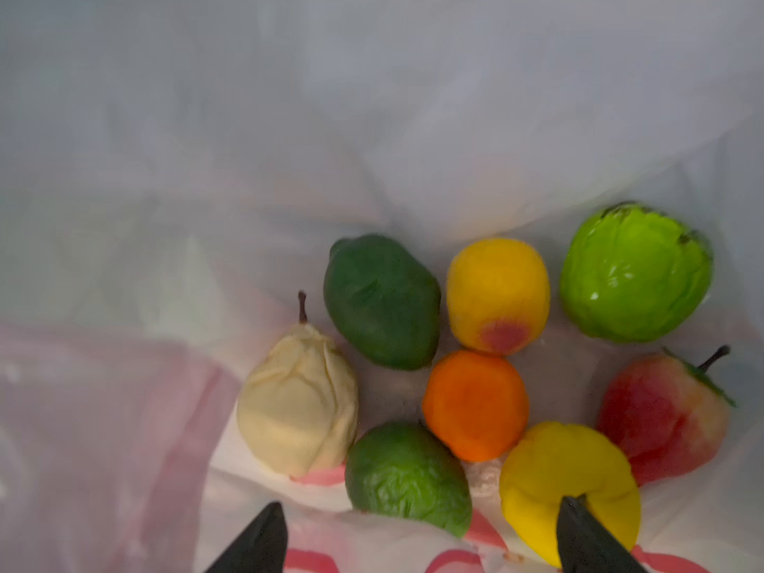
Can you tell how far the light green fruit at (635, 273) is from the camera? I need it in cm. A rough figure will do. 19 cm
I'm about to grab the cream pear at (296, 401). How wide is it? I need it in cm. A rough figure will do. 7 cm
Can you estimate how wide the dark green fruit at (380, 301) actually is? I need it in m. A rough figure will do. 0.07 m
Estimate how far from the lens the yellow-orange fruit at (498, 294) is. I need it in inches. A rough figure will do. 8 in
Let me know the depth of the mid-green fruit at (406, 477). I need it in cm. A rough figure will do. 19 cm
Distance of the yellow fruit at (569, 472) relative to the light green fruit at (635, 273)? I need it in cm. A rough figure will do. 10 cm
